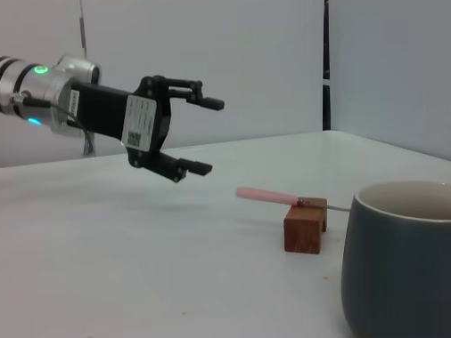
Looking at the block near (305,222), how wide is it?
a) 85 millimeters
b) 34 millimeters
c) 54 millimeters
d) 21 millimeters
b) 34 millimeters

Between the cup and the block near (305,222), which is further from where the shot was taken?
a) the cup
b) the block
b) the block

